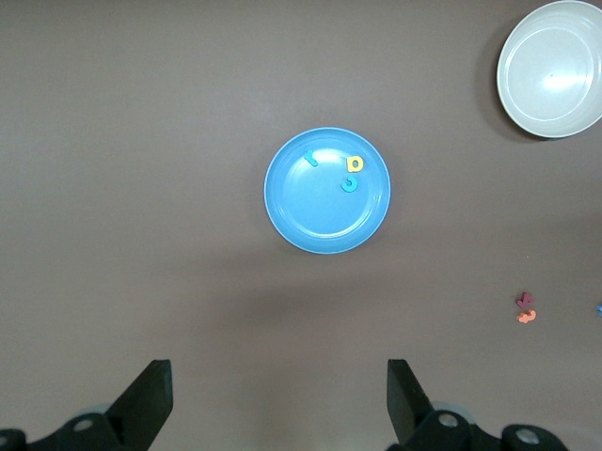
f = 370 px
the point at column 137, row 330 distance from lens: 62.1 centimeters
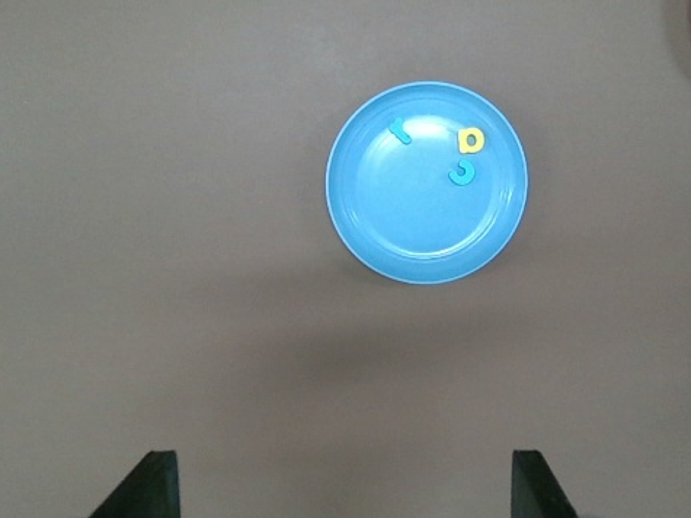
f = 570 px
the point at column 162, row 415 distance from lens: 63.2 centimeters
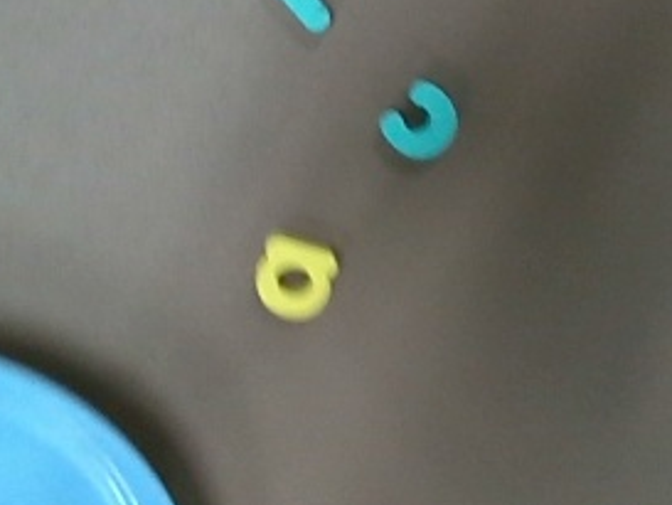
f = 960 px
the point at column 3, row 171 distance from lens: 31.7 centimeters
